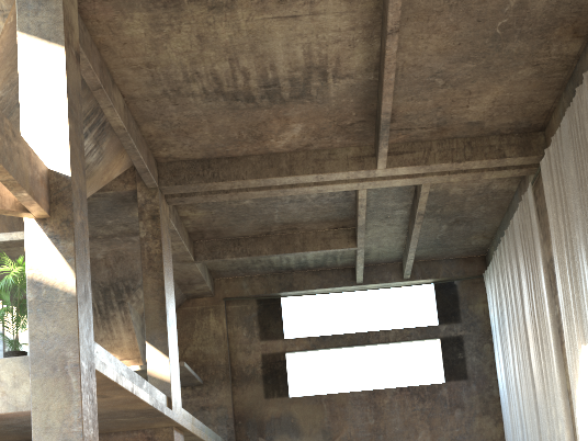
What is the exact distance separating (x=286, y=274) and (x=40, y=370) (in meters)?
17.5

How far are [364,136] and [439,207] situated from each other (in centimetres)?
525

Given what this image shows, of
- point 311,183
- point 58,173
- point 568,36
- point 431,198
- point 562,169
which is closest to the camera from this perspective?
point 58,173

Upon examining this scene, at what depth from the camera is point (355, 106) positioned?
18795 mm

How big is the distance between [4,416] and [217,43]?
699 centimetres

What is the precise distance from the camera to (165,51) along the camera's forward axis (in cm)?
1639

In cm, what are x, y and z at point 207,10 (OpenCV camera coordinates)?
(-126, -311, 1532)

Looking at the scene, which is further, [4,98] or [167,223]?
[167,223]

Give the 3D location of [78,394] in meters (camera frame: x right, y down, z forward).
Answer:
(-2.63, 2.13, 11.87)

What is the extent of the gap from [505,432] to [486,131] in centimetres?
1038

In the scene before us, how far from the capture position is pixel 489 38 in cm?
1664

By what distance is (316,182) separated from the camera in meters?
21.1

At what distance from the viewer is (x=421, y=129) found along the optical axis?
20.0m

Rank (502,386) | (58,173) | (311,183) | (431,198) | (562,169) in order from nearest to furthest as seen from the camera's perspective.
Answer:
(58,173), (562,169), (311,183), (431,198), (502,386)

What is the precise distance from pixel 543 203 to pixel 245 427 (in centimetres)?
1192

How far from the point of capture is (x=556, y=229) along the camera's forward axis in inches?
750

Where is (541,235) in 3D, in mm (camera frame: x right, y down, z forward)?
(5410, 302, 20903)

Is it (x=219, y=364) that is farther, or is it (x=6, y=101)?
(x=219, y=364)

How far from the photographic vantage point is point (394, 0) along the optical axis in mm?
14305

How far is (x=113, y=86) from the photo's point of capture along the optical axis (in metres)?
17.1

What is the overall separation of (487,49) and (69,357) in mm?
9114

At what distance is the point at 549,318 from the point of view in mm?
20357

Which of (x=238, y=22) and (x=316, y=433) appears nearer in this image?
(x=238, y=22)
